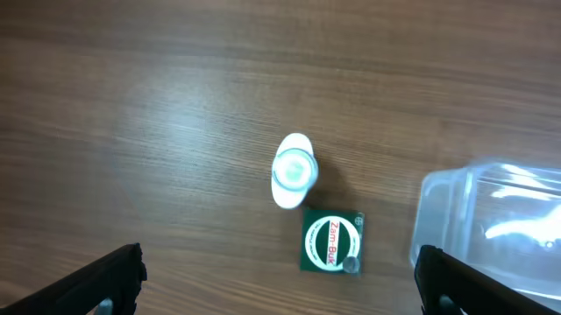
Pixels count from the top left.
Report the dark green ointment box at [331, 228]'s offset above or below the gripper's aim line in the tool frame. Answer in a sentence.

The TCP, moving up or down in the gripper's own frame to center on the dark green ointment box at [331, 228], needs to go 12.0cm down.

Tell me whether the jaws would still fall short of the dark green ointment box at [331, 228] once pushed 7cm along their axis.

yes

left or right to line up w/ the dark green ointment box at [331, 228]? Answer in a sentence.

Compared with the jaws, the dark green ointment box at [331, 228] is off to the right.

